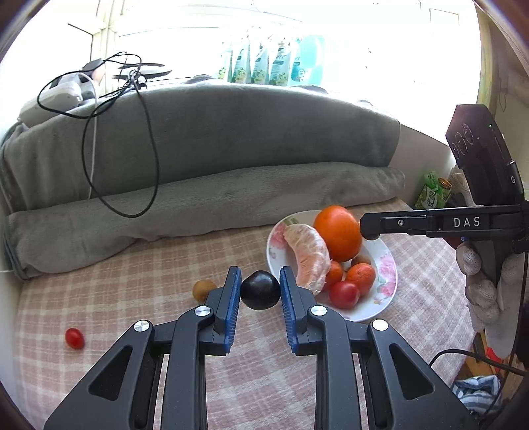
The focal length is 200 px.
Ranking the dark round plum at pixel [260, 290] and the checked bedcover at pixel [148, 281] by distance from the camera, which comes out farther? The checked bedcover.
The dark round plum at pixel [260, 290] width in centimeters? 2.4 cm.
